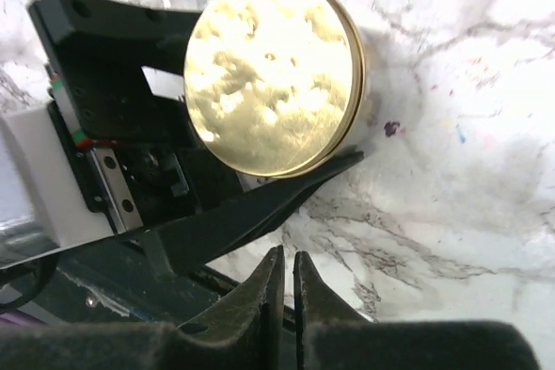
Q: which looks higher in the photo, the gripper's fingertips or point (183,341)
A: the gripper's fingertips
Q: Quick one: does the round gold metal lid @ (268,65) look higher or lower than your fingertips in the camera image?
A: higher
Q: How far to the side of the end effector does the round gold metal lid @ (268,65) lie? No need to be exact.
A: left: 1 centimeter
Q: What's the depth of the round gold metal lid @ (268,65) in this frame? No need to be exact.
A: 16 centimeters
